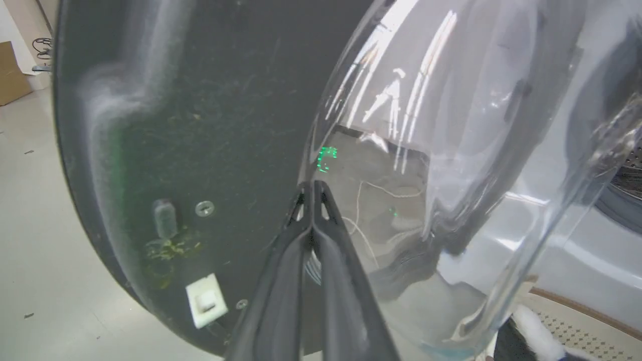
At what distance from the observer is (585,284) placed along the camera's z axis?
38.8cm

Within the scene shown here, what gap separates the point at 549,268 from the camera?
42.2 centimetres

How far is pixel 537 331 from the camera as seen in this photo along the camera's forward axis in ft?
1.27

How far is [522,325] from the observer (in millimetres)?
410

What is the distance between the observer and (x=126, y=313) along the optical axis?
607 millimetres

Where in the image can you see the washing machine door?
(200, 125)

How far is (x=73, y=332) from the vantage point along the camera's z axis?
570mm

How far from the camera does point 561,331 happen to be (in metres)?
0.42

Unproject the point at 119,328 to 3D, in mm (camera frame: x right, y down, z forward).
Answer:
(-492, 380, 580)

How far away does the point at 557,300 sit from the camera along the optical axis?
1.363 ft

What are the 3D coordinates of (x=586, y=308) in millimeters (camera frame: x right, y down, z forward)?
(470, 235, 395)
